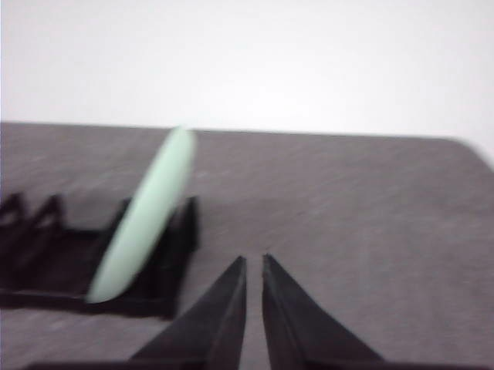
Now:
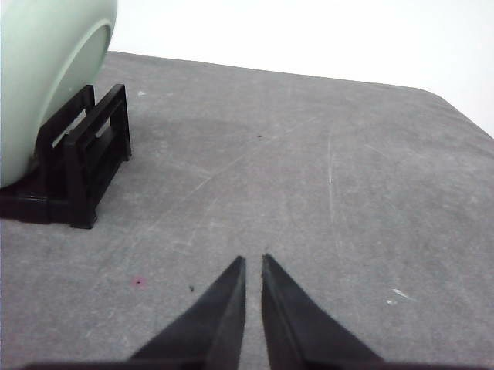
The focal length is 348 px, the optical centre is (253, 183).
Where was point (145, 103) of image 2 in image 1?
[204, 186]
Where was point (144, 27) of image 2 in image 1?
[200, 107]
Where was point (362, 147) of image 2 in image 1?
[392, 219]
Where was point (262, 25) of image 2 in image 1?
[299, 97]
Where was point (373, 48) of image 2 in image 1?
[404, 108]
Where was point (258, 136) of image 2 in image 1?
[301, 212]
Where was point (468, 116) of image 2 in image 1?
out of view
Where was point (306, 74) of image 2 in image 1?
[342, 134]
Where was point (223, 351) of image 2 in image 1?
on the gripper
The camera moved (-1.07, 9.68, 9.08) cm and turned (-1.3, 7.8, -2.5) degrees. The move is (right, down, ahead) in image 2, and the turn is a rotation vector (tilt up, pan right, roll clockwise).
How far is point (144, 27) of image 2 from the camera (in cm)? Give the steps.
In image 1: (200, 107)
Lens distortion: small
Without the rotation = (200, 107) rotated by (1.3, -7.8, 2.5) degrees = (153, 93)
Disparity in y = 93 - 27 = 66 px
Pixels from centre = 93 - 183 = -90 px
Depth = (focal length * move down - pixels from centre * move ahead) / disparity = (348 * 9.68 - (-90) * 9.08) / 66 = (3368.64 - (-817.2)) / 66 = 4185.84 / 66 = 63.4 cm
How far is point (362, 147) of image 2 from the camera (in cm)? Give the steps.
In image 1: (392, 219)
Lens distortion: small
Without the rotation = (392, 219) rotated by (1.3, -7.8, 2.5) degrees = (338, 214)
Disparity in y = 214 - 147 = 67 px
Pixels from centre = 214 - 183 = 31 px
Depth = (focal length * move down - pixels from centre * move ahead) / disparity = (348 * 9.68 - 31 * 9.08) / 67 = (3368.64 - 281.48) / 67 = 3087.16 / 67 = 46.1 cm
